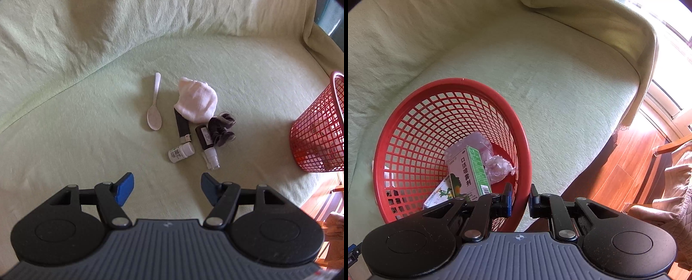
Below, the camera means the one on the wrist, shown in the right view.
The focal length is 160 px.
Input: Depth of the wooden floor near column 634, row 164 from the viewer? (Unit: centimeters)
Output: 68.3
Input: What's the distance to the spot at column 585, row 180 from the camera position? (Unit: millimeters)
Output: 705
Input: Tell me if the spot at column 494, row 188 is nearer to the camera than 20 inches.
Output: Yep
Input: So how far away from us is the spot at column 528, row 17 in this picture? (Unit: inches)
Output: 17.7
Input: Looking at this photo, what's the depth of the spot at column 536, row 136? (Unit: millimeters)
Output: 344
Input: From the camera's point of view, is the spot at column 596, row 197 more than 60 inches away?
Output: Nope
